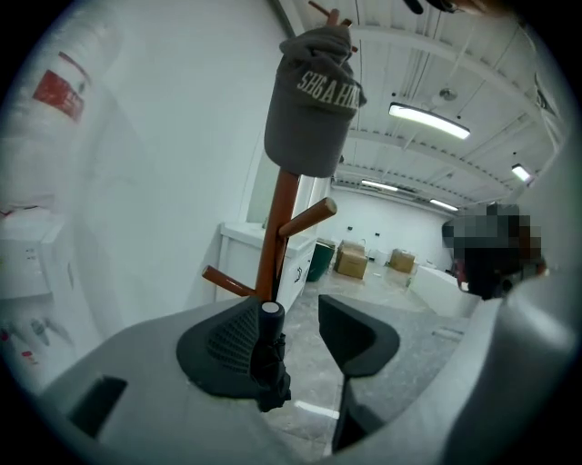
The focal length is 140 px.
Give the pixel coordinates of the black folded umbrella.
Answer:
(270, 359)

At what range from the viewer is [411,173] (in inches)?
117.75

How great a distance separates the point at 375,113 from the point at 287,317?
3.255 m

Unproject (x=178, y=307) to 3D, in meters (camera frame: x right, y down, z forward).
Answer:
(-0.670, 0.461, 0.612)

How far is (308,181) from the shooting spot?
2695 millimetres

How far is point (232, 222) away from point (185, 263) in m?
0.405

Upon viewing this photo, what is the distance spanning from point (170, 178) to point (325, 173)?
0.655 m

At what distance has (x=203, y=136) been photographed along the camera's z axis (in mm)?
533

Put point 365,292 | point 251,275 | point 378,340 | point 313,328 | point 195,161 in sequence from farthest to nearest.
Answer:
point 365,292 > point 313,328 > point 251,275 > point 195,161 > point 378,340

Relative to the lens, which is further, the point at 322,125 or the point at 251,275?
the point at 251,275

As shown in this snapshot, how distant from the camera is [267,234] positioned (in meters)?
0.189

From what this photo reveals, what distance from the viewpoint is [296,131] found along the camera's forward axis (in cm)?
14.7

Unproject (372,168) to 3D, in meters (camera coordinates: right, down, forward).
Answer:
(2.505, -1.918, 3.704)

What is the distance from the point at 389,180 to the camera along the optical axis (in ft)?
11.726

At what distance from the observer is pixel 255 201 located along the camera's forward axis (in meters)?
1.202

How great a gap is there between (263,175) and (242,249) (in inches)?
29.22

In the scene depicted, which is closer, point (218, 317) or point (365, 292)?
point (218, 317)

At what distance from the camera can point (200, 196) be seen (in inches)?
25.07
